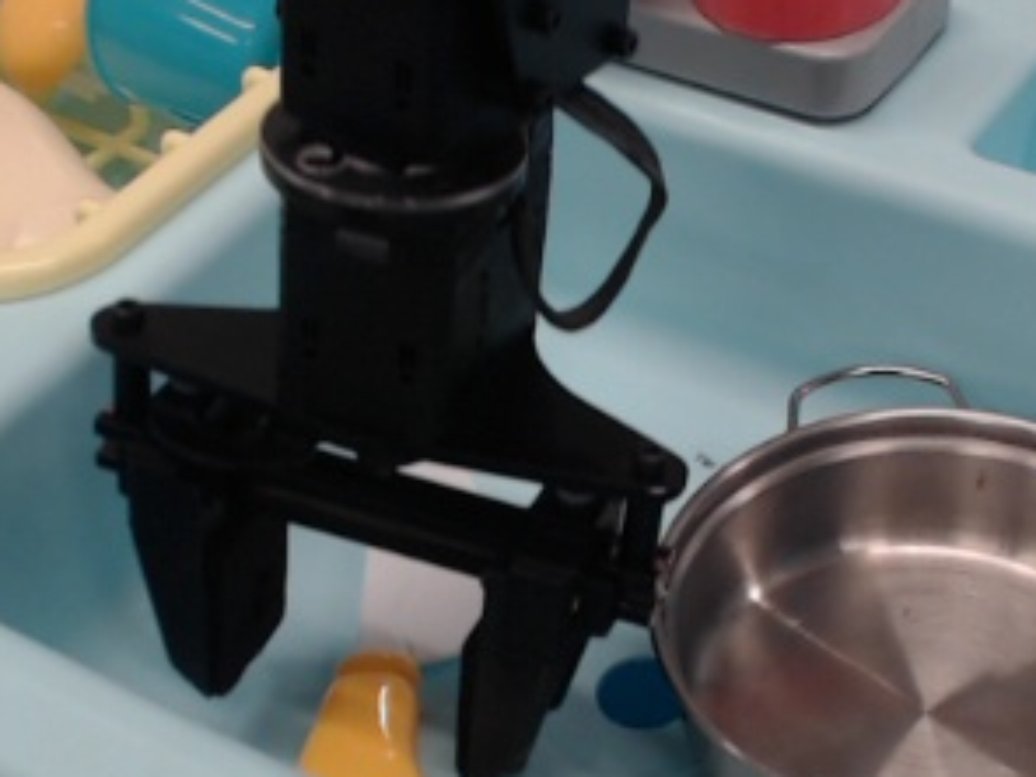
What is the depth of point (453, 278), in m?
0.319
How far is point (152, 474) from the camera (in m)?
0.352
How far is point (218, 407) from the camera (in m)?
0.357
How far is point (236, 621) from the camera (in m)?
0.381
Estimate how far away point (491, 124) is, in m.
0.314
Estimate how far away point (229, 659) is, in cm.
38.3
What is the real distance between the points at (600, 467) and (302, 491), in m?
0.055
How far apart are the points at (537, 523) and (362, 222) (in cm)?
6.1
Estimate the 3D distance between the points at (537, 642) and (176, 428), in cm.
7.1
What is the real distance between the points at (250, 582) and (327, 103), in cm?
10.6
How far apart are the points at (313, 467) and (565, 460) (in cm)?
4.8
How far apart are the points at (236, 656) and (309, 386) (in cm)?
7.1
